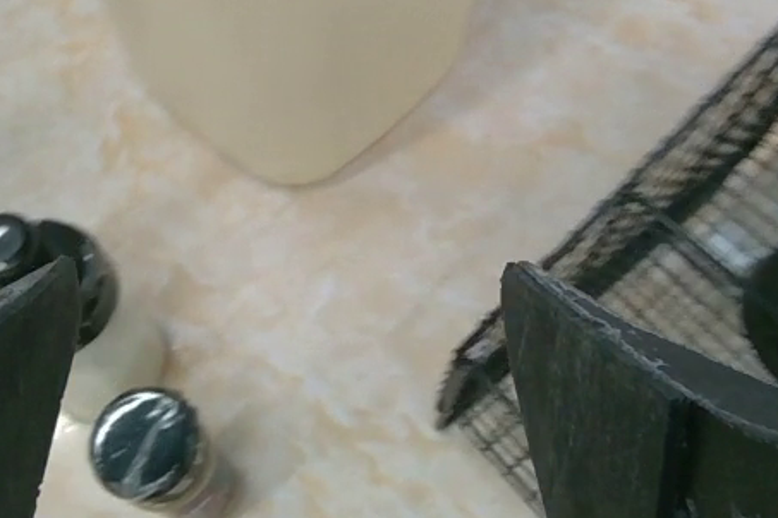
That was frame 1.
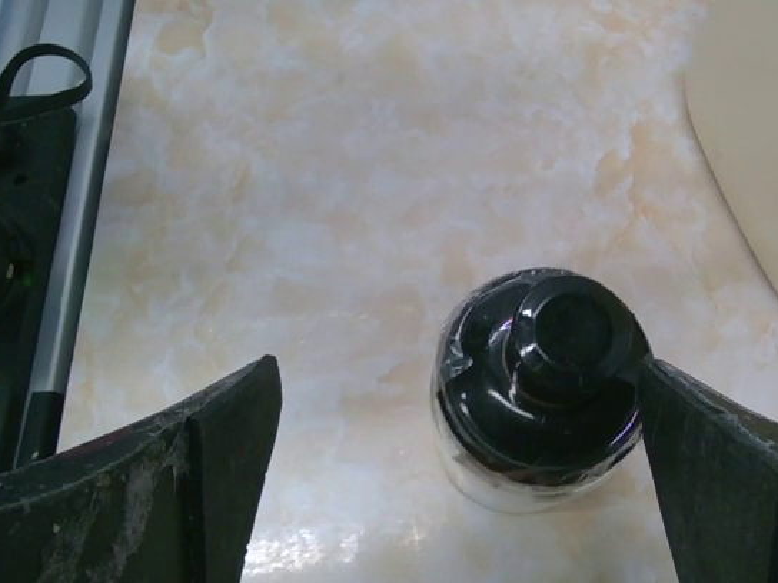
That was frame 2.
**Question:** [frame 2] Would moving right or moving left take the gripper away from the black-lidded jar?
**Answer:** Left.

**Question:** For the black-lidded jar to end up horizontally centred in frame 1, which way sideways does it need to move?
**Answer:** Right.

